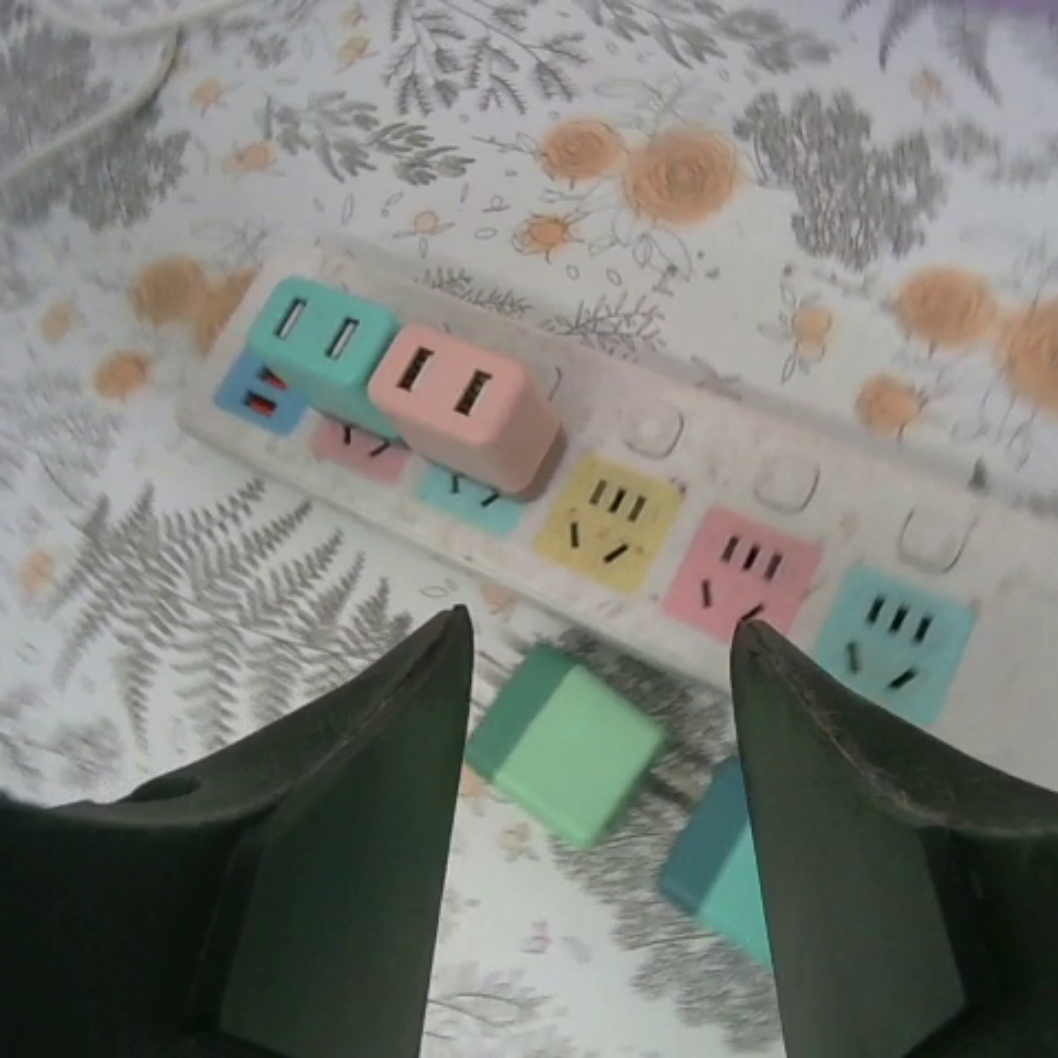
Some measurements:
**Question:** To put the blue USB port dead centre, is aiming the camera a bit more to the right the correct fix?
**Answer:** no

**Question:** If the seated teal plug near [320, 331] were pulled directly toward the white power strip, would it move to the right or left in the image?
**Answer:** right

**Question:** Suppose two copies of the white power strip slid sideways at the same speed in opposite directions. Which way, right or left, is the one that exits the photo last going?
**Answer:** left

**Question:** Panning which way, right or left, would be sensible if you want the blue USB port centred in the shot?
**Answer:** left

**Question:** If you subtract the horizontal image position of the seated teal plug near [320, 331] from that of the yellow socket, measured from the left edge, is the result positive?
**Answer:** yes

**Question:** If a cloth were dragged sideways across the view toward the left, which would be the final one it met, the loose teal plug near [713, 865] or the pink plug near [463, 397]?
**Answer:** the pink plug

